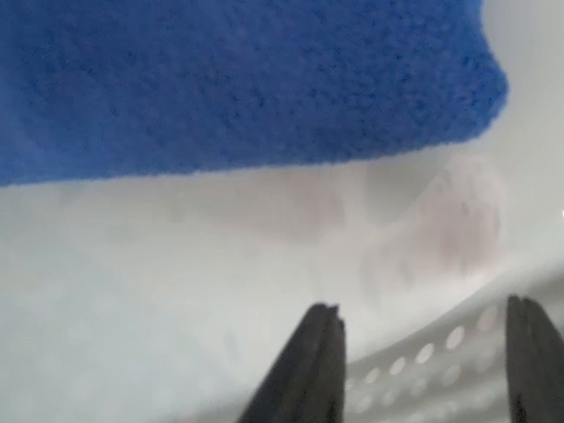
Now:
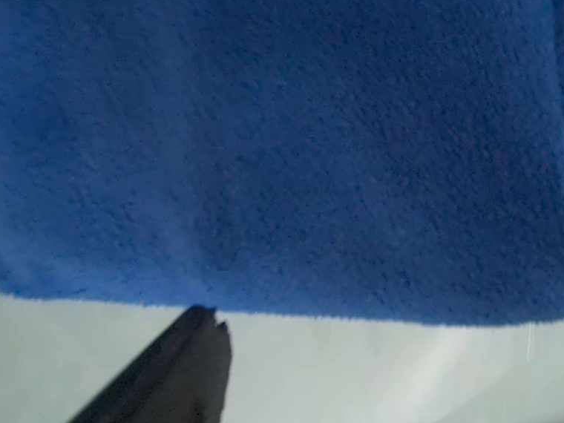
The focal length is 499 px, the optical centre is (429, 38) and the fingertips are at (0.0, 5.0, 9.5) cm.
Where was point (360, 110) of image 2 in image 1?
out of view
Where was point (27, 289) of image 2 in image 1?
out of view
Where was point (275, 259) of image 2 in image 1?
[104, 94]
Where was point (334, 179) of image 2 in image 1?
out of view
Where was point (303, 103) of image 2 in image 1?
out of view
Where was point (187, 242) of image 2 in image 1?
out of view
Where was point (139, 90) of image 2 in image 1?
out of view
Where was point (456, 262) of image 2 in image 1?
[310, 60]
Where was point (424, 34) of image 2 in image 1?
out of view
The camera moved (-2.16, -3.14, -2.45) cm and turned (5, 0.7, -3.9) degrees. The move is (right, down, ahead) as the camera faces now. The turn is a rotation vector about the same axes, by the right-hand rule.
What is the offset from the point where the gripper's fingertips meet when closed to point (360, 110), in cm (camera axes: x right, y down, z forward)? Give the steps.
Same point in image 1: out of view, so can't triangulate
Depth by eye ≈ 9.4 cm
Right of the camera = (x - centre x) * depth / focal length = (360 - 429) * 9.4 / 499 = -1.3 cm
Down from the camera = (y - centre y) * depth / focal length = (110 - 38) * 9.4 / 499 = 1.4 cm
From the fingertips = (right, down, depth) - fingertips = (-1.3, 1.4, 9.4) - (0.0, 5.0, 9.5) = (-1.3, -3.6, -0.1) cm
Between the fingers? no
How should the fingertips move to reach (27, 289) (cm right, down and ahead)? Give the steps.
Same point in image 1: out of view, so can't triangulate
Depth by eye ≈ 12.5 cm
Right of the camera ≈ -10.1 cm
Down from the camera ≈ 5.9 cm
From the fingertips = (right, down, depth) - fingertips = (-10.1, 5.9, 12.5) - (0.0, 5.0, 9.5) = (-10.1, 0.9, 3.0) cm
Between the fingers? no
